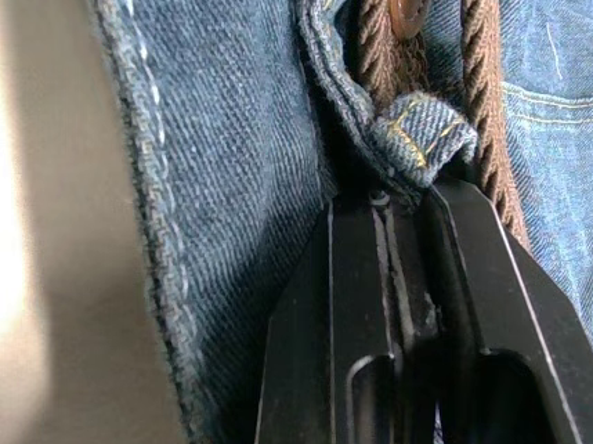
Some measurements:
distance from camera to pixel (328,76)? Roughly is fine. Don't use digits. three inches
distance from camera to pixel (87,253)? Roughly is fine. Don't use digits. three inches
distance from camera to pixel (53,327)? Roughly is fine. Don't use digits. three inches
